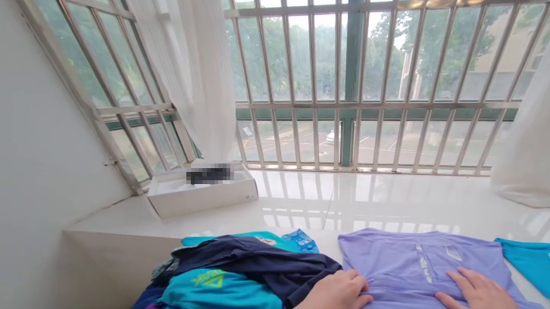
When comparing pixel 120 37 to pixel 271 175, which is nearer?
pixel 120 37

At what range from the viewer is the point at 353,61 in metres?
1.054

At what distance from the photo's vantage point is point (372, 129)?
1.061m

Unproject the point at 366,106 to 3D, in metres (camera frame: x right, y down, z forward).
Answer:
(0.404, -0.274, 1.032)

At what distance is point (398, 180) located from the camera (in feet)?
3.648

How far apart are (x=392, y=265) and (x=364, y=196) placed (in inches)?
34.31

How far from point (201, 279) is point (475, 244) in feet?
1.902

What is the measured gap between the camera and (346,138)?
3.839 ft

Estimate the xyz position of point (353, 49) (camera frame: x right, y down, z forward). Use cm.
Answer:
(33.3, -55.9, 103.7)

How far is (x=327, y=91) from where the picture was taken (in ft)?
3.854

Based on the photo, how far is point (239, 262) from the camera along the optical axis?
377 millimetres

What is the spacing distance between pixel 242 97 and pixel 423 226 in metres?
1.342

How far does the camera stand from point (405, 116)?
3.220ft

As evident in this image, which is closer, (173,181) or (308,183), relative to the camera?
(173,181)

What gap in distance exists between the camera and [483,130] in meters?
0.908

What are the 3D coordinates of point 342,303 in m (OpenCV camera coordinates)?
(0.095, 0.289, 0.288)

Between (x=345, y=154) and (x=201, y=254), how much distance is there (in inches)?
37.48

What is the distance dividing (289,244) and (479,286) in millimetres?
384

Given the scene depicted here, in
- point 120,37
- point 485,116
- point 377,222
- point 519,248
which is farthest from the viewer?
point 377,222

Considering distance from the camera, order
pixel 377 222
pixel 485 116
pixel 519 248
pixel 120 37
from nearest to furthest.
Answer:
pixel 519 248
pixel 485 116
pixel 120 37
pixel 377 222

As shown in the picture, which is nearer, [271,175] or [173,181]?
[173,181]

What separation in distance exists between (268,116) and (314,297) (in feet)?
3.507

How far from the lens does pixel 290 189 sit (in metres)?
1.382
